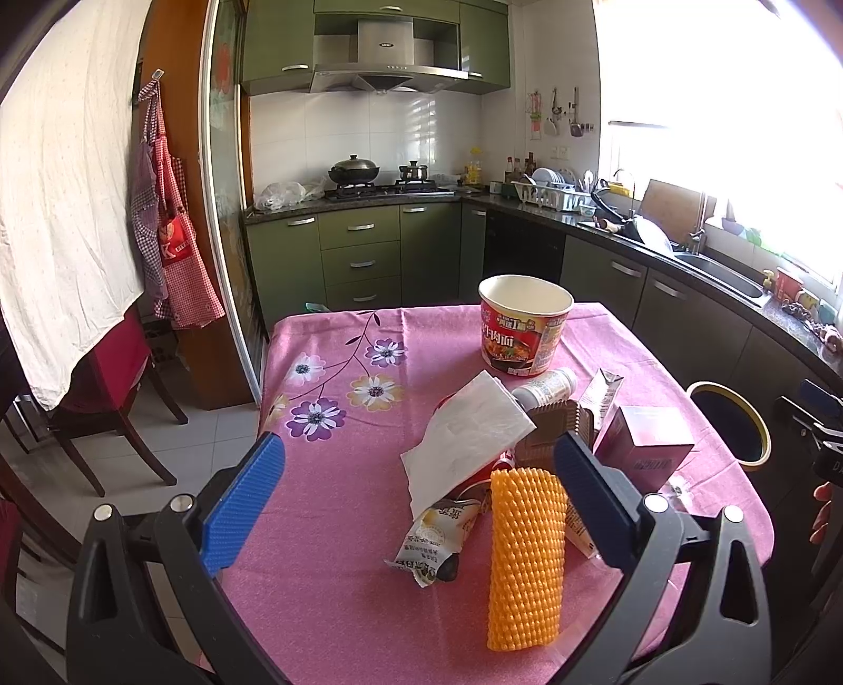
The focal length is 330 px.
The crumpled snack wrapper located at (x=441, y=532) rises 46 mm from the tabletop.
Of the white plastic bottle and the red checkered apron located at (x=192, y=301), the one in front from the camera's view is the white plastic bottle.
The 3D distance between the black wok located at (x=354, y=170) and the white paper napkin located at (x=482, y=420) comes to 1890 mm.
